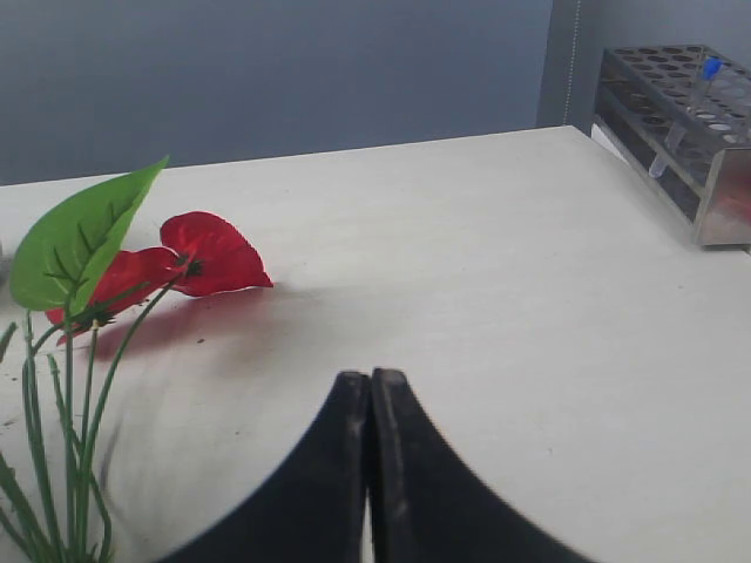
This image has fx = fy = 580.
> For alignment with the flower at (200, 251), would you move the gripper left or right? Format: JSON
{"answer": "left"}
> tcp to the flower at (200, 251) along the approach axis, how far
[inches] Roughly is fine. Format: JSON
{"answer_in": 11}
